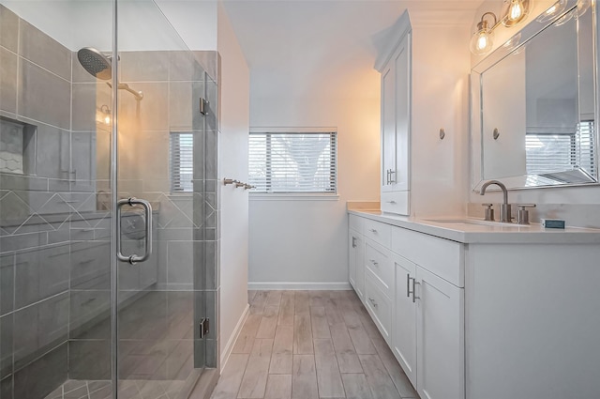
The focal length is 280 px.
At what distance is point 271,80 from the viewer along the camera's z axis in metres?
2.88

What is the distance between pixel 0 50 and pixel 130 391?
155 centimetres

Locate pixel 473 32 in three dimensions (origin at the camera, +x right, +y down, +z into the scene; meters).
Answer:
(1.16, -1.11, 1.85)

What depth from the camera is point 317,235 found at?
10.8ft

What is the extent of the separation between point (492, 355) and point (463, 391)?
170 millimetres

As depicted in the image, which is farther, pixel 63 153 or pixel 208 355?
pixel 208 355

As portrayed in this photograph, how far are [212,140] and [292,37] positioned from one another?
1.08 m

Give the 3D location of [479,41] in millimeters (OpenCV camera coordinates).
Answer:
(1087, -954, 1681)

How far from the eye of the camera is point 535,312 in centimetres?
99

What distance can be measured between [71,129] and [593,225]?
95.7 inches

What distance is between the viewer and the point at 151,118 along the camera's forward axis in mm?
1418

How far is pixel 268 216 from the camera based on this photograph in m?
3.30

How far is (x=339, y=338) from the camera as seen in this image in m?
2.11

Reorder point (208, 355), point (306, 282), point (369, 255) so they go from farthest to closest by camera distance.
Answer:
point (306, 282)
point (369, 255)
point (208, 355)

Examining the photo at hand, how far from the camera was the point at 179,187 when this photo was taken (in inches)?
62.2

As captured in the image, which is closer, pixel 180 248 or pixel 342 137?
pixel 180 248

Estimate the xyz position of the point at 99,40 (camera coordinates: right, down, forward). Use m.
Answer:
(-0.96, -0.76, 1.33)

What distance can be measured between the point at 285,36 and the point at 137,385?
7.72 feet

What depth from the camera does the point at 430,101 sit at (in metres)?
1.94

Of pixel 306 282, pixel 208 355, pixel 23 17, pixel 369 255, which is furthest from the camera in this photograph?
pixel 306 282

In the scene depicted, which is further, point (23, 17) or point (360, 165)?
point (360, 165)

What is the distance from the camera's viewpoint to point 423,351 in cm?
131

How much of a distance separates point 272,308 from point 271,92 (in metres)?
2.33
